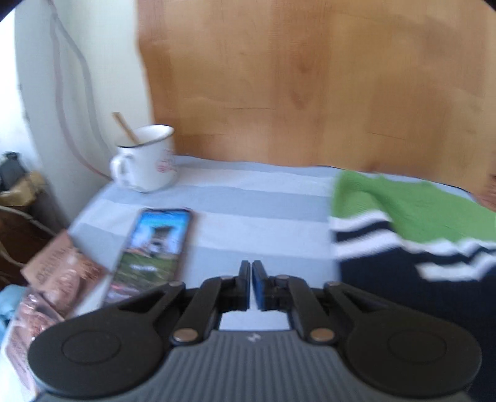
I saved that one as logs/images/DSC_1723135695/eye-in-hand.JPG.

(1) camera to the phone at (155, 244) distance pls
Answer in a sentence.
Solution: The z-distance from the camera to the phone at (155, 244) is 27.8 centimetres.
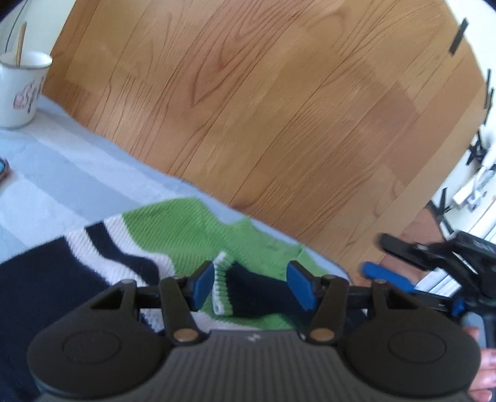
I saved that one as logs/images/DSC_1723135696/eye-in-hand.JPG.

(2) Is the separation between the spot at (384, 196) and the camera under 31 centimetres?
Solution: No.
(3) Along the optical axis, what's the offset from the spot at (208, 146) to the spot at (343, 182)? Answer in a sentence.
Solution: The distance from the camera to the spot at (343, 182) exceeds that to the spot at (208, 146) by 6.3 centimetres.
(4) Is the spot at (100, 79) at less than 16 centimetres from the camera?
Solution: No.
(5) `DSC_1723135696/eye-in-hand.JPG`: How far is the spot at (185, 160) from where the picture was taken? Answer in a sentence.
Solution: The spot at (185, 160) appears at a camera distance of 33.3 centimetres.
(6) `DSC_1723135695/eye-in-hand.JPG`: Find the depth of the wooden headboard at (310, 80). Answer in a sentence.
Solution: The depth of the wooden headboard at (310, 80) is 33.9 centimetres.
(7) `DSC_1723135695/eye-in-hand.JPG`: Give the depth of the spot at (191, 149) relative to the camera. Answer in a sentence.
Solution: The camera sees the spot at (191, 149) at a depth of 44.9 centimetres.
